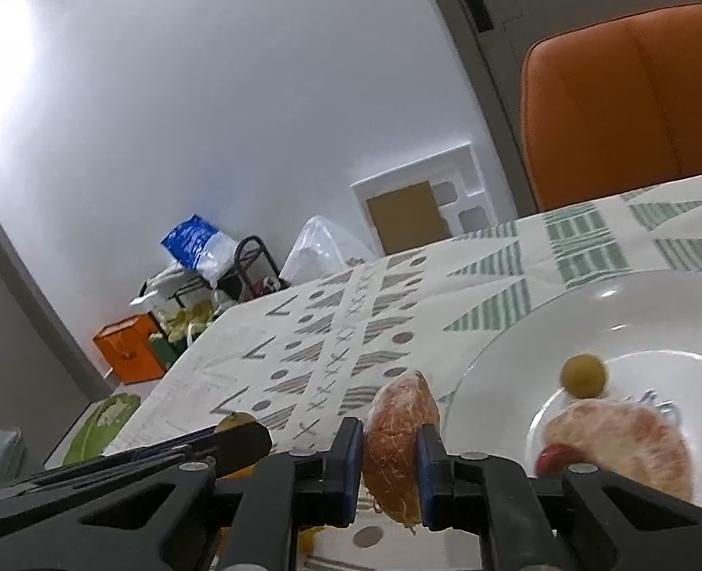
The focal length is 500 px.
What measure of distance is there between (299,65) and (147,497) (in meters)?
1.783

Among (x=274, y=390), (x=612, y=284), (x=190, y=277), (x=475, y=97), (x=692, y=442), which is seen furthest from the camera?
(x=190, y=277)

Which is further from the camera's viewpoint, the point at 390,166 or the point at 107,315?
the point at 107,315

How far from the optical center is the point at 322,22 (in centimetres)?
156.0

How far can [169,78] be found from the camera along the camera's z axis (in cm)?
180.4

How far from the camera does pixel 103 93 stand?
1.908 metres

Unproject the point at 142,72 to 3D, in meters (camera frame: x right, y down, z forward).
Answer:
(-0.866, -0.875, 1.817)

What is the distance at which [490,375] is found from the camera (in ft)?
0.921

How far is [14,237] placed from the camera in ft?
7.683

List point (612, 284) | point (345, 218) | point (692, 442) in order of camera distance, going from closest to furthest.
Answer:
1. point (692, 442)
2. point (612, 284)
3. point (345, 218)

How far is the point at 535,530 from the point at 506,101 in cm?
166.3

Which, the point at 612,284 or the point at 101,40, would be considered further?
the point at 101,40

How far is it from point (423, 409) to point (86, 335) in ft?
9.729

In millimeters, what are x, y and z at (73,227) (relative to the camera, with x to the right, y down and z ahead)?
(-1449, -313, 2337)

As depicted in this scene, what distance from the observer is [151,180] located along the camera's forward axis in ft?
6.806

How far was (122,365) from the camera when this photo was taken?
8.443ft

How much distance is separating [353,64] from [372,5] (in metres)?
0.219

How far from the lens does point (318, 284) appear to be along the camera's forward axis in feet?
1.985

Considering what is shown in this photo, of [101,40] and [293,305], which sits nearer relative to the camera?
[293,305]

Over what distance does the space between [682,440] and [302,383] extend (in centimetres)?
31.0

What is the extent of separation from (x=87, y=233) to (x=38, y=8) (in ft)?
3.878

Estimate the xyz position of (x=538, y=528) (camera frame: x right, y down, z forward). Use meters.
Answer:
(0.027, 0.036, 0.065)

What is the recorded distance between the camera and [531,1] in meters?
1.329
